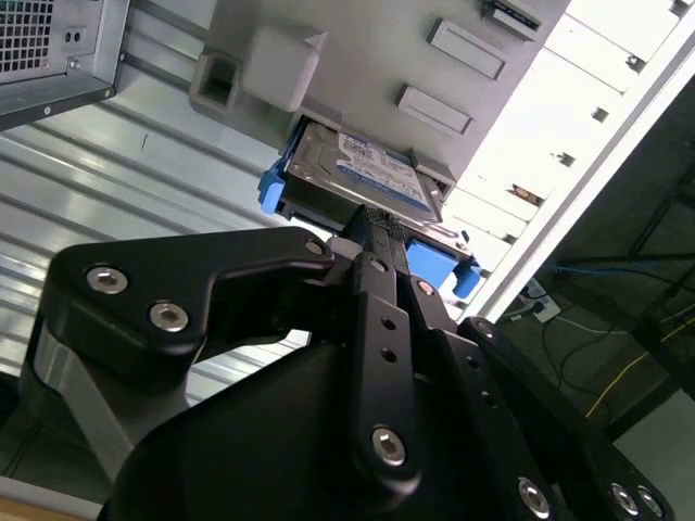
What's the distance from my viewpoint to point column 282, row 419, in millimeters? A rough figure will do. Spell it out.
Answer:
Sixty-nine millimetres
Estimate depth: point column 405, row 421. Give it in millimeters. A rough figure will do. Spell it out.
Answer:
Sixty-nine millimetres
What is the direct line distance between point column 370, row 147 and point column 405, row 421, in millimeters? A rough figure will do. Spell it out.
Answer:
Two hundred sixty-five millimetres
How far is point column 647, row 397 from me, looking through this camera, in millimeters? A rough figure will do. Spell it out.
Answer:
One thousand five hundred sixty-five millimetres
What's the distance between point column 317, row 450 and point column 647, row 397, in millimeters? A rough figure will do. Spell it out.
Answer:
One thousand nine hundred twenty-nine millimetres
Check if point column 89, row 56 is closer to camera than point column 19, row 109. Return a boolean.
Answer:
False
